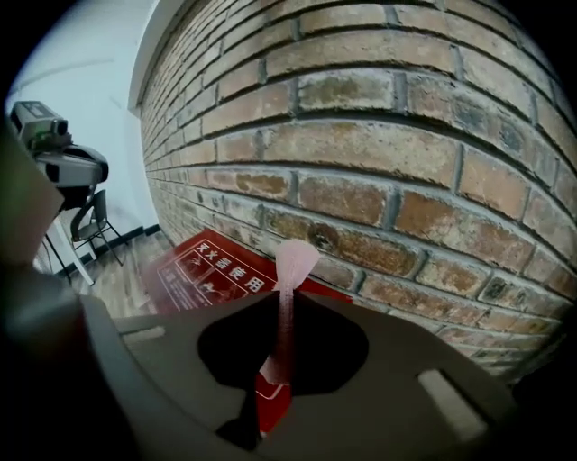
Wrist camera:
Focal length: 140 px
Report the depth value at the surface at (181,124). About 281mm.
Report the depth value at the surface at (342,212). About 158mm.
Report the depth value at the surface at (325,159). About 144mm.
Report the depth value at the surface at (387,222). About 133mm.
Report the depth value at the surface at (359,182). About 134mm.
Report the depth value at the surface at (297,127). About 144mm.
